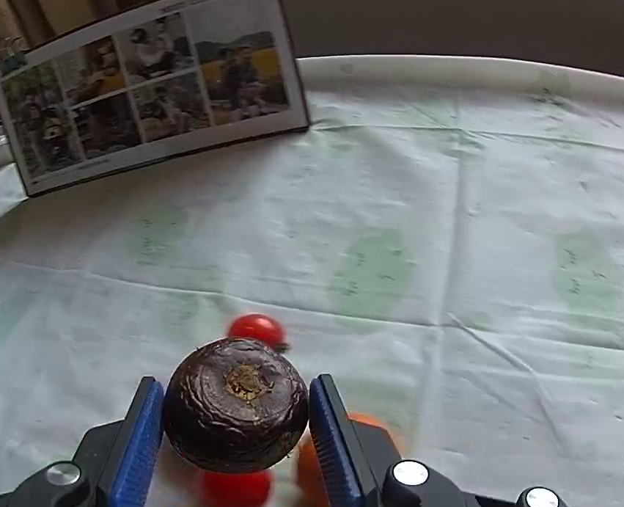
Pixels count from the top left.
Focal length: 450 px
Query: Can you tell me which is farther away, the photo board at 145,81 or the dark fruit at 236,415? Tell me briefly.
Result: The more distant is the photo board.
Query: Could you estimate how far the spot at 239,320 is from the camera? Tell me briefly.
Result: About 204 millimetres.
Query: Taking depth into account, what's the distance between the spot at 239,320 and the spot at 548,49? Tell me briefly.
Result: Roughly 644 millimetres.
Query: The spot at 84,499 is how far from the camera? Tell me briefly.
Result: About 65 millimetres from the camera.
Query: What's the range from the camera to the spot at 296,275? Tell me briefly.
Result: Close to 251 millimetres.
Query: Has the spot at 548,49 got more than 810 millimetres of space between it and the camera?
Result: no
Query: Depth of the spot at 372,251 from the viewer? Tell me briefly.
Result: I'd say 255 millimetres.
